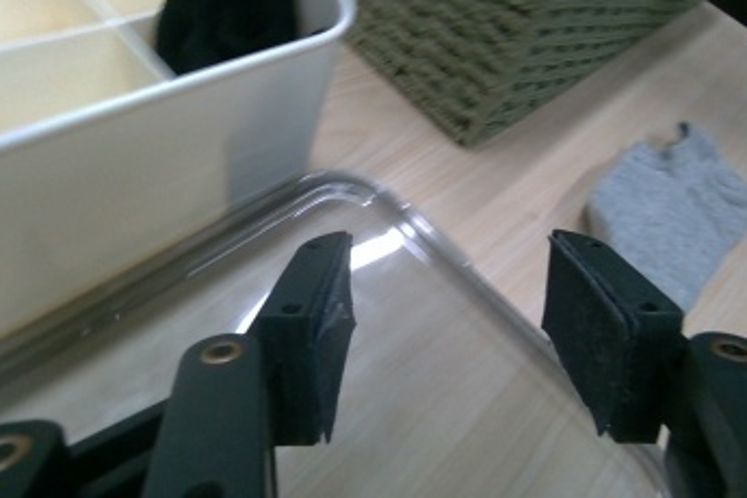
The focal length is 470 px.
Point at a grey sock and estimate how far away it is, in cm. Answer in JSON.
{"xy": [676, 211], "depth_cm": 26.3}
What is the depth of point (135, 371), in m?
0.150
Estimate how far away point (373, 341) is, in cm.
17.7
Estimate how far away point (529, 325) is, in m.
0.198
